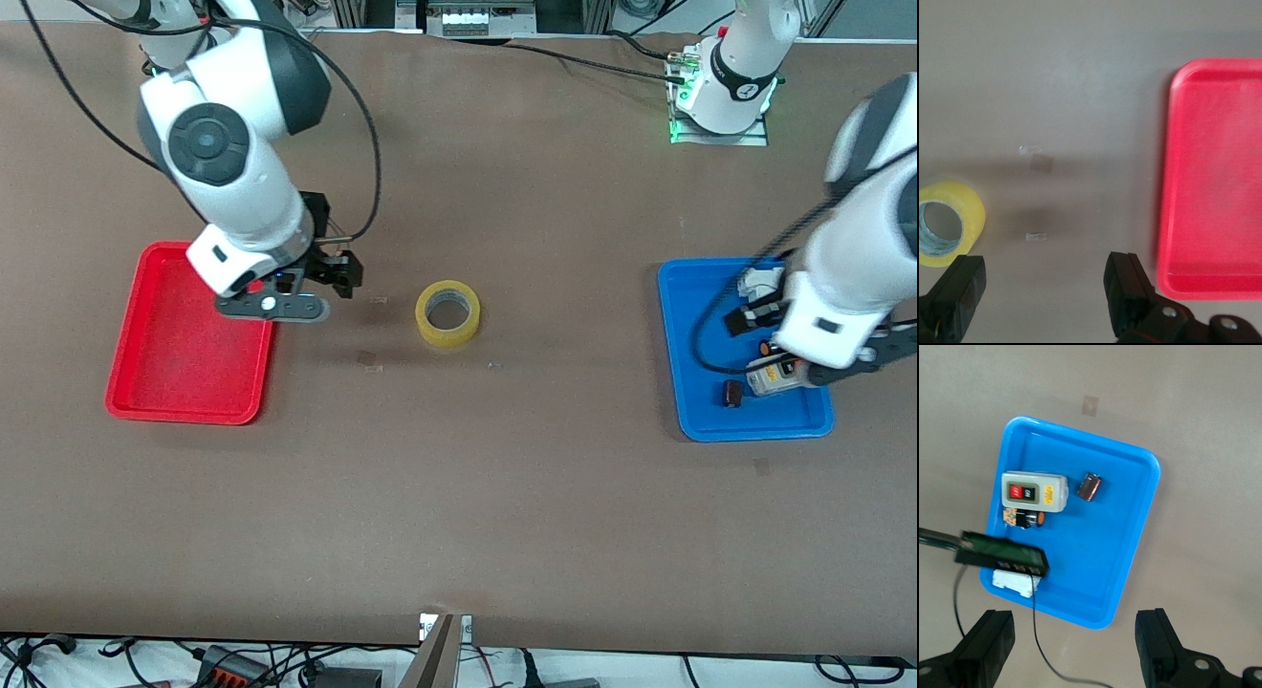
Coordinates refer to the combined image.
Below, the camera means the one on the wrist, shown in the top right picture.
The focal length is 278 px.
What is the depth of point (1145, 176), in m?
0.391
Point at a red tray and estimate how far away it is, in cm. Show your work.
Location: (1178, 179)
Opposite edges: (1224, 58), (1224, 299)
Size in pixels = 299 - 58 = 241 px
Real size: about 33.3 cm
Distance from the camera = focal length * real size / size in pixels = 278 * 33.3 / 241 = 38.4 cm
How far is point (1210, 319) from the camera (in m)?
0.117
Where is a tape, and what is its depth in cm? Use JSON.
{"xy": [938, 223], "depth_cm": 40.7}
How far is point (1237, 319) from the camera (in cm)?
11.6
